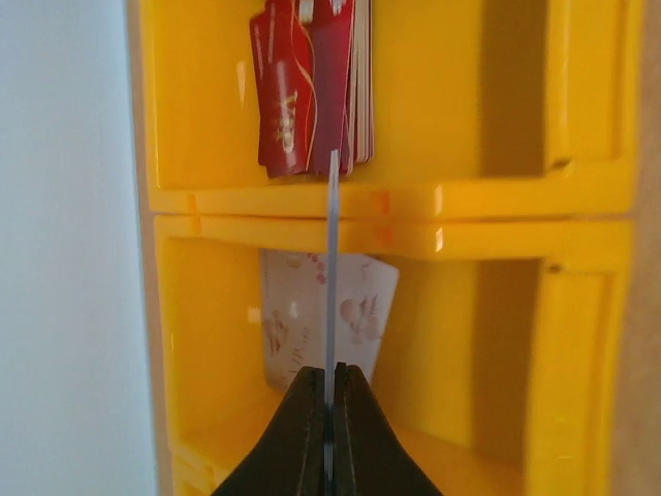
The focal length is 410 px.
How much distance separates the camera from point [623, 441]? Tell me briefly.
The depth at point [623, 441] is 15.1 cm.

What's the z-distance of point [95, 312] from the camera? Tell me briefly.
The range from the camera to point [95, 312] is 35.5 cm.

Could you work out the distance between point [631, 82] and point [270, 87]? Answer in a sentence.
Measured in 3D, the distance from point [631, 82] to point [270, 87] is 15.1 cm.

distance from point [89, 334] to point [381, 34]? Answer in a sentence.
A straight line from point [89, 334] to point [381, 34] would be 33.7 cm long.

